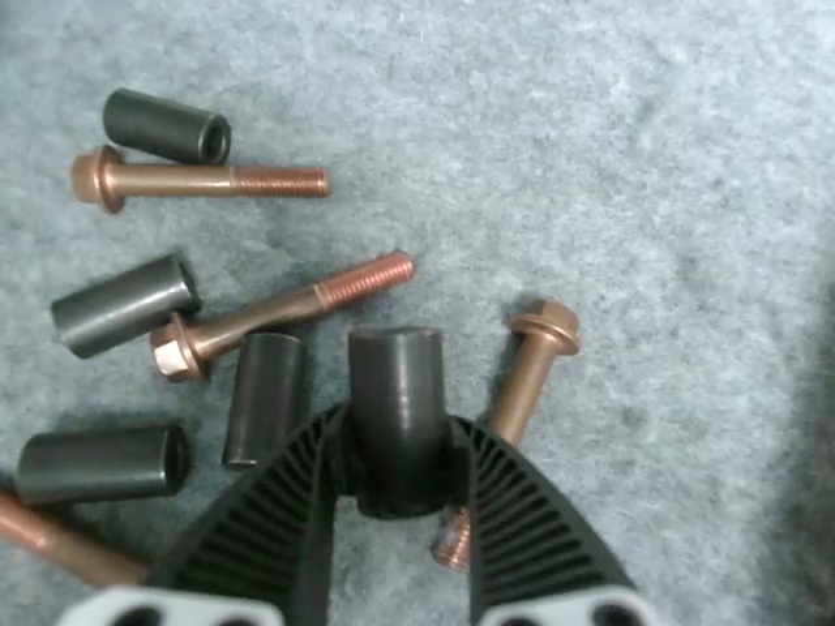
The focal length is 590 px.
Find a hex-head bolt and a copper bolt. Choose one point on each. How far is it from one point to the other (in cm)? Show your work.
Hex-head bolt: at (549, 325), depth: about 15.5 cm
Copper bolt: at (184, 348), depth: about 14.9 cm
Difference across the image: about 9.4 cm
Depth difference = 15.5 - 14.9 = 0.6 cm
Total distance = sqrt(difference across the image^2 + depth difference^2) = sqrt(9.4^2 + 0.6^2) = 9.4 cm
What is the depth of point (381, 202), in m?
0.185
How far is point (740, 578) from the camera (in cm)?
14.6
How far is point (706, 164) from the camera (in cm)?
19.7
